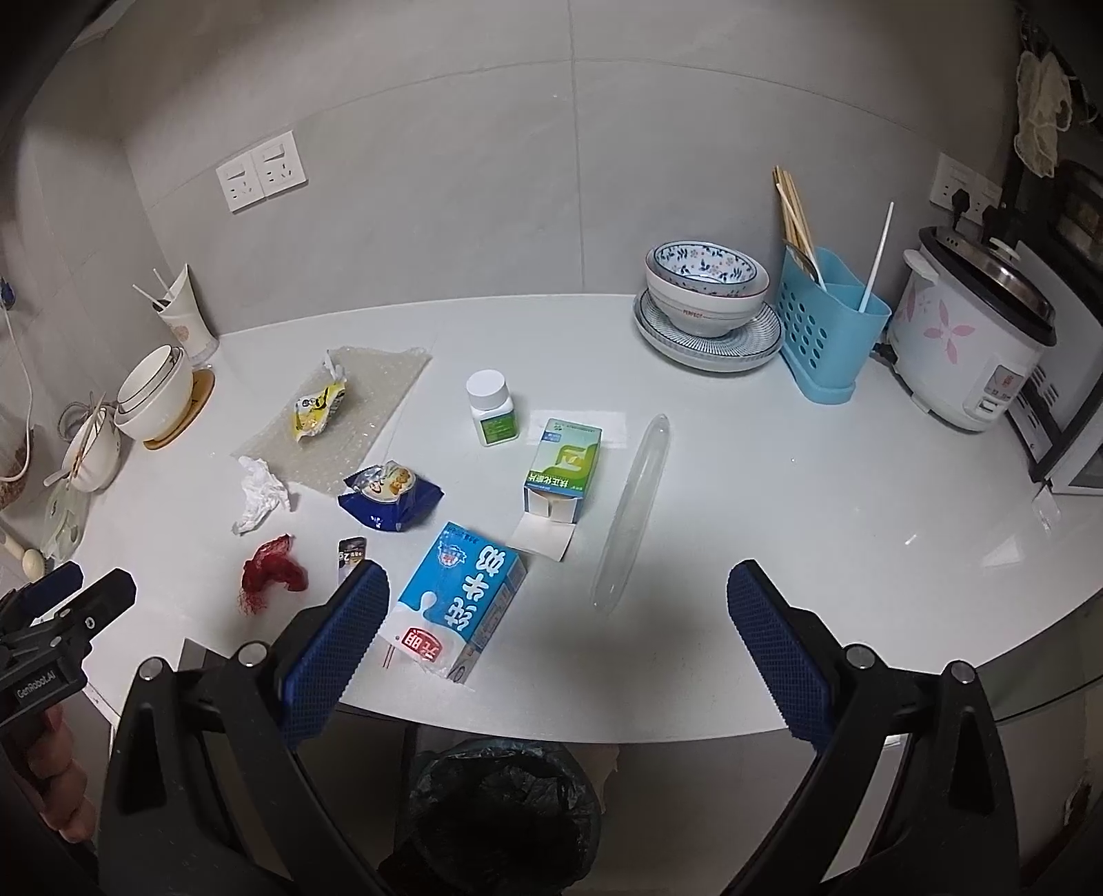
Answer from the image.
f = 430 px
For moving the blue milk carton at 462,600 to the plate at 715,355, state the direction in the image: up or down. up
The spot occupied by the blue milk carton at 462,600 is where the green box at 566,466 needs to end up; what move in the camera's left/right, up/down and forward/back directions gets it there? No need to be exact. 7 cm to the left, 9 cm down and 6 cm back
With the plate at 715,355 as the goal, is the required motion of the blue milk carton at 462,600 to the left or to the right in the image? right
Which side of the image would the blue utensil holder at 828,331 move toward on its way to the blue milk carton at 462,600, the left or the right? left
